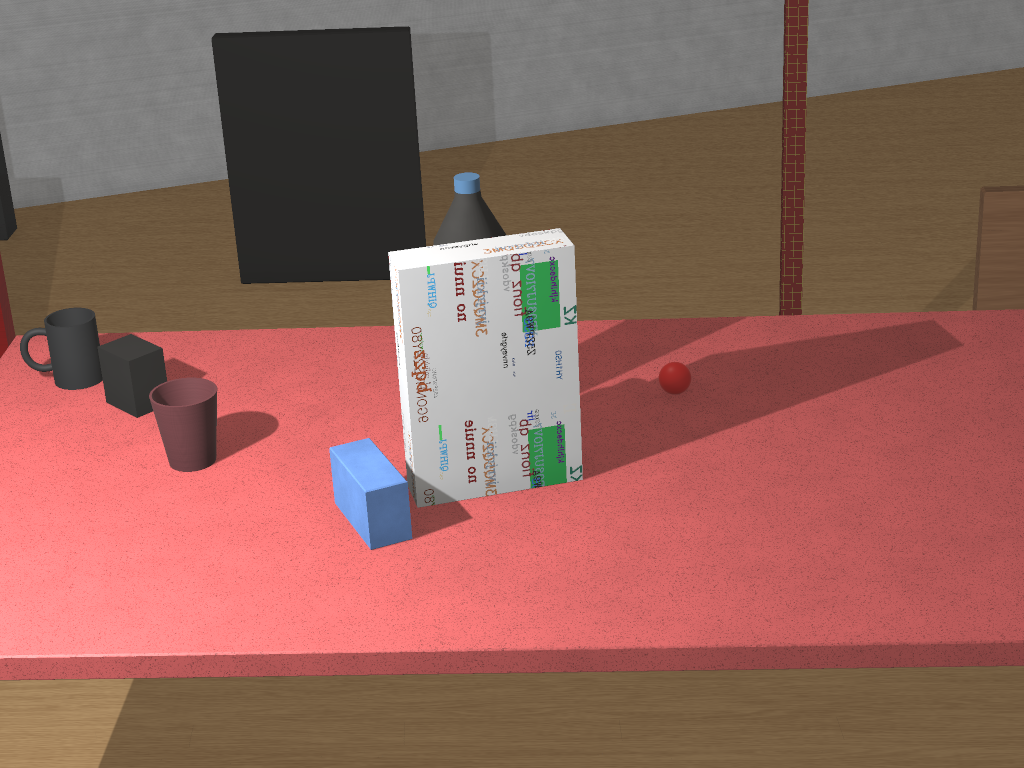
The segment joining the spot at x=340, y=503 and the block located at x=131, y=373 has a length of 0.39 m.
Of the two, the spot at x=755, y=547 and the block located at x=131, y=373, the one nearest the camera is the spot at x=755, y=547.
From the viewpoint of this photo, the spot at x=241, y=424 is 2.26 m away.
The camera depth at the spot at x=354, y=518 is 2.01 m.
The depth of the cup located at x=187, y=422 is 2.12 m.
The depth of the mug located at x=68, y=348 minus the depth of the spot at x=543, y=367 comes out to 0.33 m.
